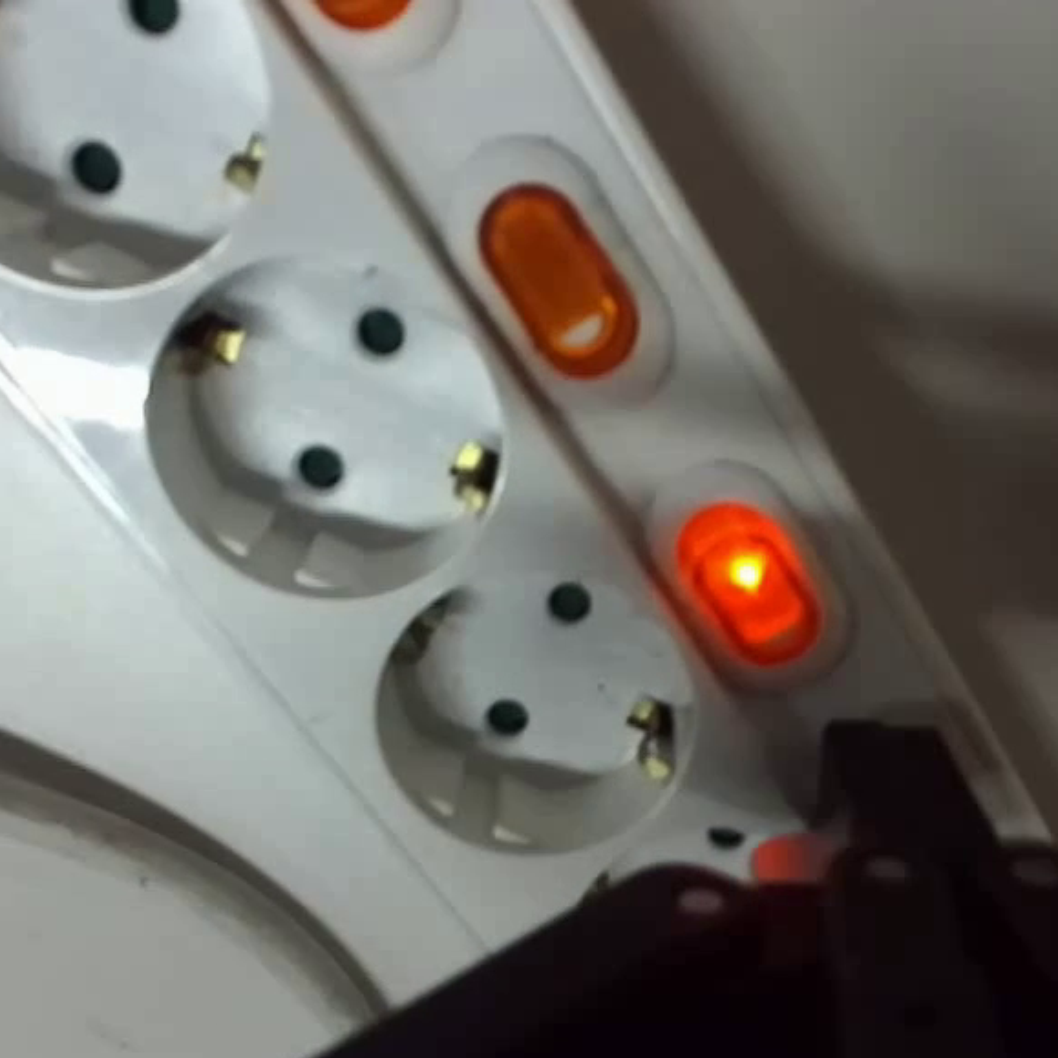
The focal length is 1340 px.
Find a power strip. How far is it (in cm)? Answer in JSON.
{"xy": [264, 216], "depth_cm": 14.3}
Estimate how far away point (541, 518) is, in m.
0.160
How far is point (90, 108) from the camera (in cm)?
15.2
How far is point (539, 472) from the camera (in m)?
0.157
